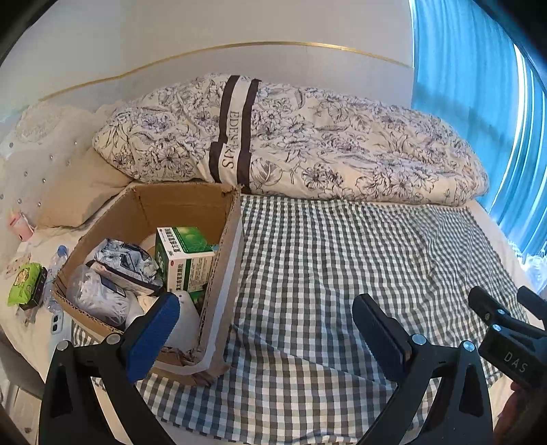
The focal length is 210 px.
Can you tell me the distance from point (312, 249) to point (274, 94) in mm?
668

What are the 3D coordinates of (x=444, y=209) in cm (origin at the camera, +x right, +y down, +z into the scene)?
(58.4, -8.1, 50.2)

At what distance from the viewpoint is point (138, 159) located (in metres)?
0.616

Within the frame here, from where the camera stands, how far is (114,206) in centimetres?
30.0

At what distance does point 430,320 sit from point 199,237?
438 mm

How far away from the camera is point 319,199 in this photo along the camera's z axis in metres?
0.563

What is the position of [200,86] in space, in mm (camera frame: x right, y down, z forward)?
(-273, -624, 700)

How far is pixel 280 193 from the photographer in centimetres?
56.7

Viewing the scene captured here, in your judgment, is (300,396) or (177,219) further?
(177,219)

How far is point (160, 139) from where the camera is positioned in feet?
1.967

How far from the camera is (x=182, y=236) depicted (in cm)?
32.8

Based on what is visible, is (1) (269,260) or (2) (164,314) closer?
(2) (164,314)

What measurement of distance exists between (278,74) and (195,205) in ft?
3.634

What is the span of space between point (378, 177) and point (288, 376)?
21.49 inches

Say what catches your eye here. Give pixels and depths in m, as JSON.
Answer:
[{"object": "cardboard box", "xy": [226, 246], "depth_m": 0.251}, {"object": "flowery quilt", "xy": [325, 144], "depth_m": 0.663}, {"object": "green box", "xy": [186, 257], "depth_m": 0.285}]

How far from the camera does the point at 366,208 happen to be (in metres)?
0.520

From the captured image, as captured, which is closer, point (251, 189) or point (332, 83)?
point (251, 189)

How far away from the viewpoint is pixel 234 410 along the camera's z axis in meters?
0.199
